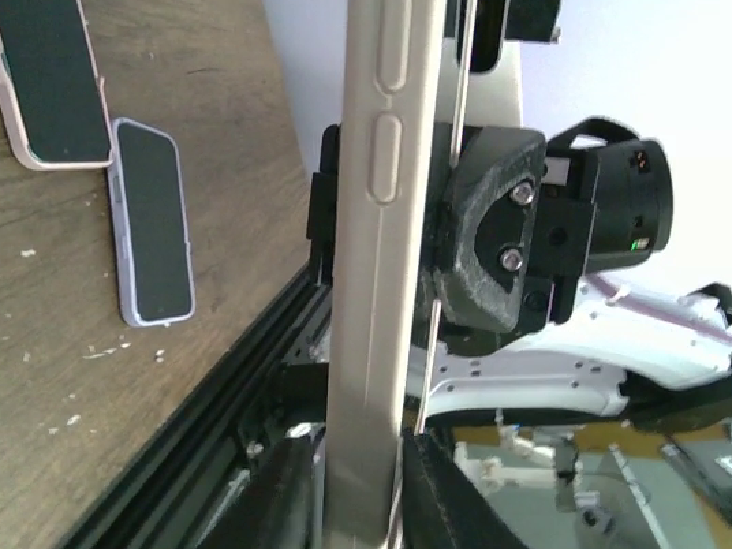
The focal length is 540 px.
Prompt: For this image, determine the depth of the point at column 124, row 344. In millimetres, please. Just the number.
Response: 375

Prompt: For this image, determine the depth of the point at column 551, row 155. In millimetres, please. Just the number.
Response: 195

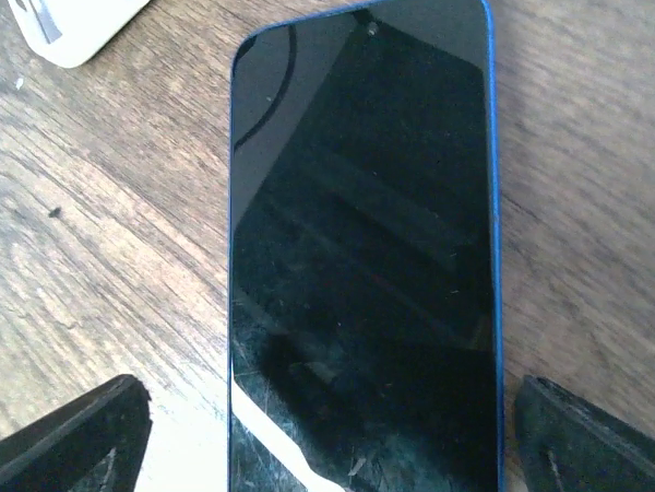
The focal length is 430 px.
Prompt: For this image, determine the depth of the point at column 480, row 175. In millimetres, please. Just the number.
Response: 96

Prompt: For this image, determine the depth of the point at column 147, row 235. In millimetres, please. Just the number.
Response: 142

